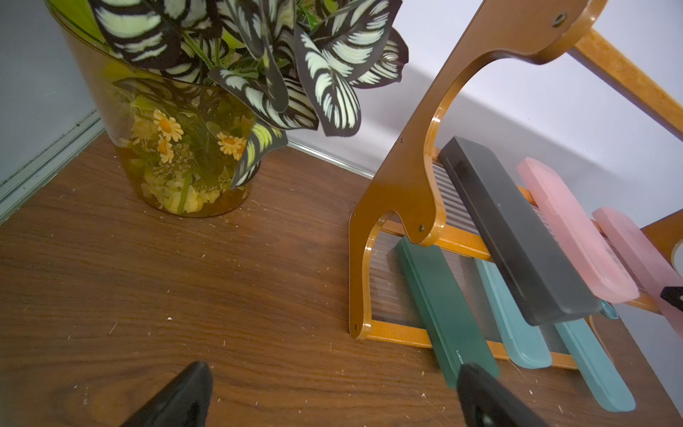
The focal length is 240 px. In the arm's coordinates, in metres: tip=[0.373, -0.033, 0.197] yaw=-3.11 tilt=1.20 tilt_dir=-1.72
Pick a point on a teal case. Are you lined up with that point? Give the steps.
Teal case: at (459, 343)
Spot straight below the gripper: (262, 411)
Offset right in the picture ≈ 0.215 m
Offset up in the picture ≈ 0.066 m
Picture right, in the arm's axes = (cos(yaw), sin(yaw)) = (cos(-3.11), sin(-3.11)) = (-1.000, -0.032)
Picture up, in the arm's axes = (-sin(yaw), cos(yaw)) = (0.032, -1.000)
Move = offset right × picture right + offset up × picture up = 0.215 × (-1.000, -0.032) + 0.066 × (0.032, -1.000) = (-0.213, -0.073) m
Goal = tip + move = (0.373, -0.033) + (-0.213, -0.073) = (0.160, -0.106) m
Length of the move = √((-0.213)² + (-0.073)²) = 0.225 m
Lined up (within 0.02 m)? 0.225 ≥ 0.02, so no
